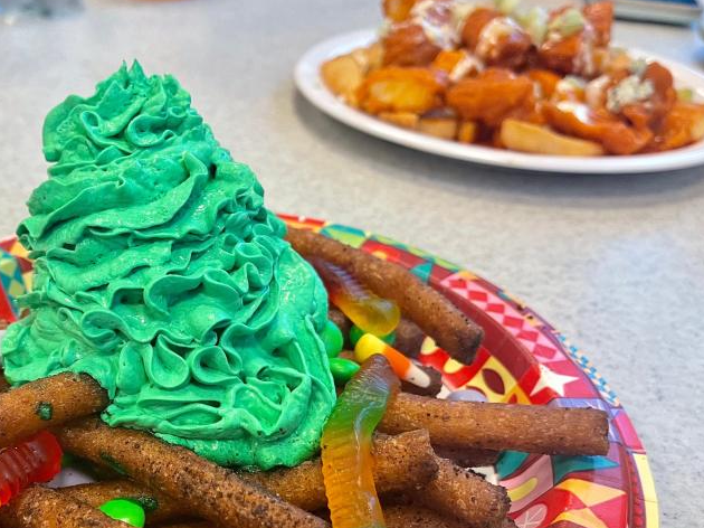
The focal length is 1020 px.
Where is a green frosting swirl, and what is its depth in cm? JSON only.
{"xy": [169, 281], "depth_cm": 25.6}
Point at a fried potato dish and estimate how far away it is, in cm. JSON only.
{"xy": [515, 77], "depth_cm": 45.3}
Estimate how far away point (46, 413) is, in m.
0.243
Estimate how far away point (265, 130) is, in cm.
50.6
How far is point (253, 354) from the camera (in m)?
0.264
